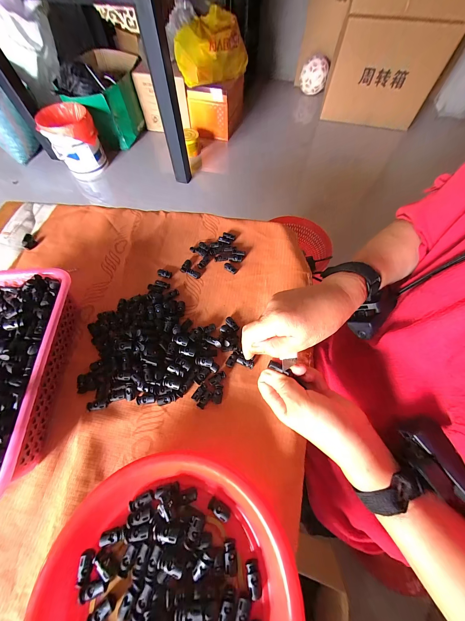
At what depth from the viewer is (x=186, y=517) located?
25.7cm

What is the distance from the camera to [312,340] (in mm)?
248

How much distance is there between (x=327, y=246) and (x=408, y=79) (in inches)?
67.91

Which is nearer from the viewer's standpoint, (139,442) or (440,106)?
(139,442)

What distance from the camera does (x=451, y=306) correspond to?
0.212 m

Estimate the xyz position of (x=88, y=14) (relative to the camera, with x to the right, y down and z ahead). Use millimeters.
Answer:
(-708, -1450, 1095)

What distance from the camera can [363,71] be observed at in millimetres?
1468

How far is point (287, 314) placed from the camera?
0.794ft

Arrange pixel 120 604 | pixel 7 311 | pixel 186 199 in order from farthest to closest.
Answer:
1. pixel 186 199
2. pixel 7 311
3. pixel 120 604

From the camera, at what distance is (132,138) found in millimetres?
1453

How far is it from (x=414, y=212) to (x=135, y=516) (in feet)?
1.731

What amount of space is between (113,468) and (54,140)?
1537 mm

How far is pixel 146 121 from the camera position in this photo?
59.10 inches

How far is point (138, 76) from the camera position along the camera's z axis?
1231 mm

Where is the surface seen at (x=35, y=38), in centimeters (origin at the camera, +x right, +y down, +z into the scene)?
(-100.6, -139.0, 113.9)

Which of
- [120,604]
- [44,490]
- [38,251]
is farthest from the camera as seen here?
[38,251]

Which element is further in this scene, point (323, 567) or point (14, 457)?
point (323, 567)

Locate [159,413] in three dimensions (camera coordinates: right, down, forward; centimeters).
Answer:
(-10.7, 15.1, 32.7)

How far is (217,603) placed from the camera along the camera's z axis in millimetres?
222

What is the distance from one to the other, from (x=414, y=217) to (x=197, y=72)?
5.132 ft

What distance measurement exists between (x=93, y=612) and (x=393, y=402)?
386 mm

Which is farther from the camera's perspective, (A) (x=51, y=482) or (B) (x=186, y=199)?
(B) (x=186, y=199)

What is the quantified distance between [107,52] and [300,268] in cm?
195.0
